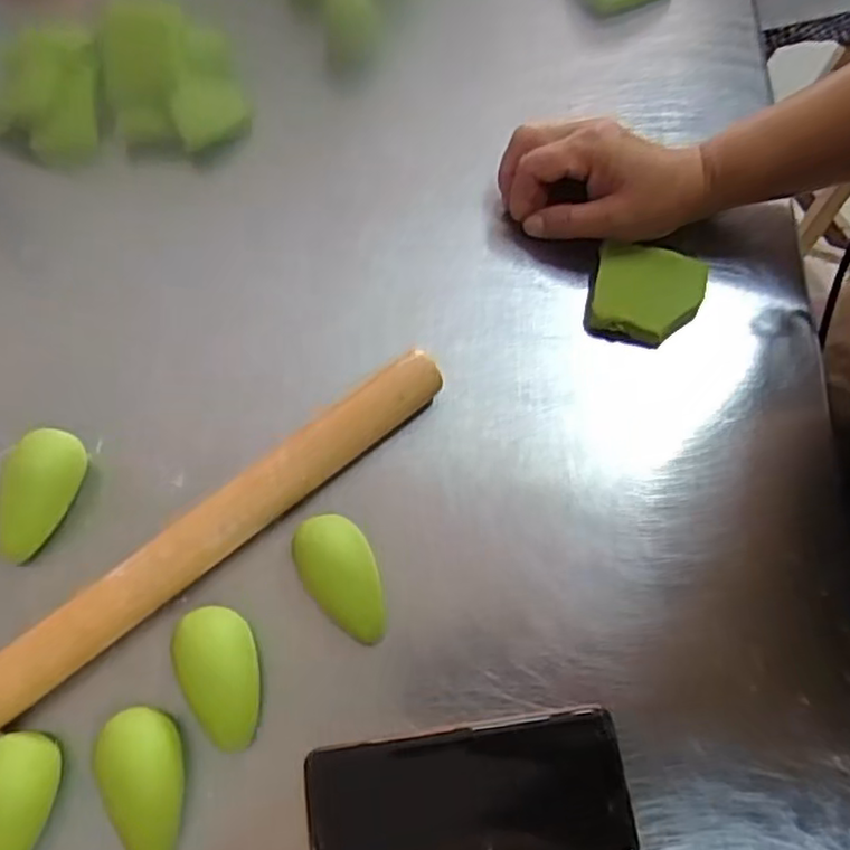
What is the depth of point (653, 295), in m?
0.47
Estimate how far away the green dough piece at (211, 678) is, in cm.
39.1
